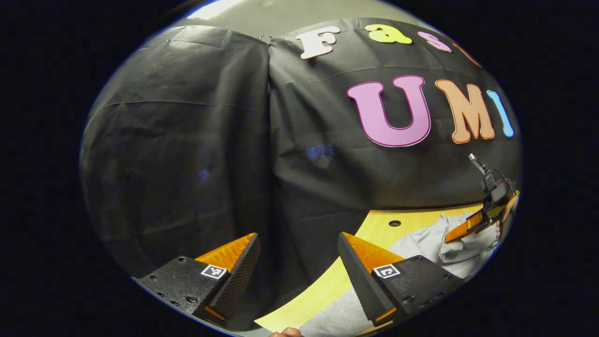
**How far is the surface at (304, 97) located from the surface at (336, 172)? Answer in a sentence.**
From the surface at (304, 97) to the surface at (336, 172) it is 42.5 cm.

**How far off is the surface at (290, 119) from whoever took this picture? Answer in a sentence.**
As far as I can tell, the surface at (290, 119) is 66.4 cm from the camera.

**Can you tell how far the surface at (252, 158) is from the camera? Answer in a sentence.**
In this image, the depth of the surface at (252, 158) is roughly 53.8 cm.

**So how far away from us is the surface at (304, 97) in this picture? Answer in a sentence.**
The distance from the camera to the surface at (304, 97) is 62.7 cm.

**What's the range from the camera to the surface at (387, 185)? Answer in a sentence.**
From the viewpoint of this photo, the surface at (387, 185) is 57.2 cm away.

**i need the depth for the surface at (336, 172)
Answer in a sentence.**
From the viewpoint of this photo, the surface at (336, 172) is 65.6 cm away.

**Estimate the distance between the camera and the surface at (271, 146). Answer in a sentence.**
From the viewpoint of this photo, the surface at (271, 146) is 67.4 cm away.

